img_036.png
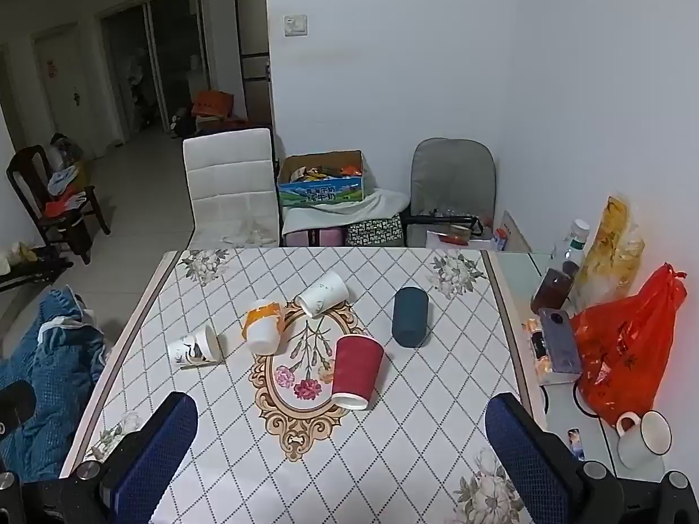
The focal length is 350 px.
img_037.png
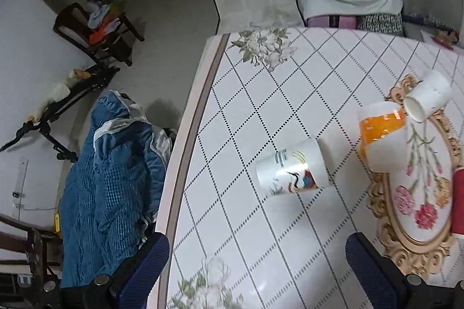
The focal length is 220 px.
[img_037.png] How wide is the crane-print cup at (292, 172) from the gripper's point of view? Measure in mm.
About 69 mm.
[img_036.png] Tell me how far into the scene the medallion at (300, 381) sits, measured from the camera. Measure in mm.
Close to 626 mm.
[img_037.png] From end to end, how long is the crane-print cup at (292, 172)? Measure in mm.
102 mm end to end.
